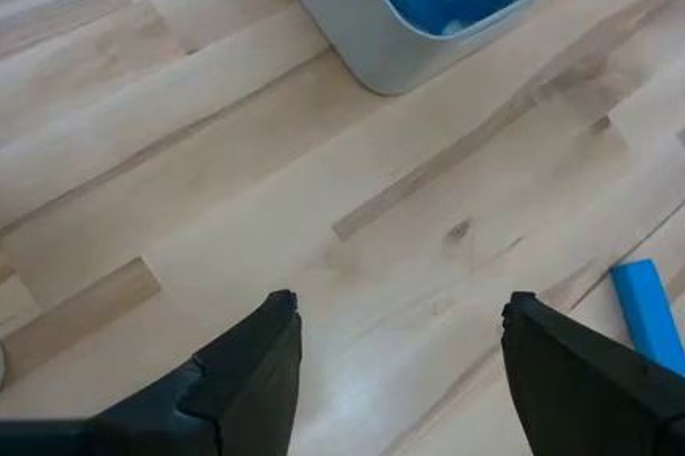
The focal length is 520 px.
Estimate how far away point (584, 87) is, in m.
0.378
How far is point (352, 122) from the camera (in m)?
0.324
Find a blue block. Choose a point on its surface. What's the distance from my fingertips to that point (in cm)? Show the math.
Where the fingertips would meet: at (404, 314), depth: about 11.0 cm
Blue block: at (634, 276), depth: about 33.3 cm
Forward = object depth - fingertip depth = 33.3 - 11.0 = 22.3 cm
Right of the fingertips: about 17.0 cm
Down from the fingertips: about 1.5 cm
Distance = sqrt(forward^2 + right^2 + down^2) = sqrt(22.3^2 + 17.0^2 + 1.5^2) = 28.1 cm
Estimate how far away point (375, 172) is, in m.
0.320
